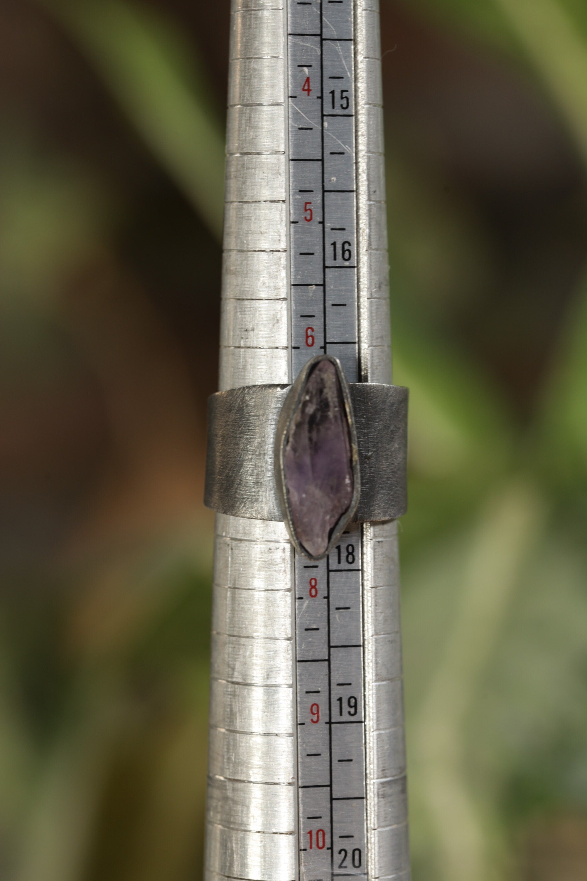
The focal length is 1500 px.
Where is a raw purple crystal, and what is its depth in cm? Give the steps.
Location: (318, 461)
Opposite edges: (315, 556), (324, 360)
Span in the image = sqrt((324 - 315)**2 + (556 - 360)**2) = 196 px
Real span ~ 1.8 cm
Distance from the camera = focal length * real span / span in the image = 1500 * 1.8 / 196 = 13.8 cm
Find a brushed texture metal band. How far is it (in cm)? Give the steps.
Location: (257, 442)
Opposite edges: (208, 453), (405, 447)
Span in the image = sqrt((405 - 208)**2 + (453 - 447)**2) = 197 px
Real span ~ 1.9 cm
Distance from the camera = focal length * real span / span in the image = 1500 * 1.9 / 197 = 14.5 cm
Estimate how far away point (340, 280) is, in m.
0.15
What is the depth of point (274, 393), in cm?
14.4
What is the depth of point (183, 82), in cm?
19.5
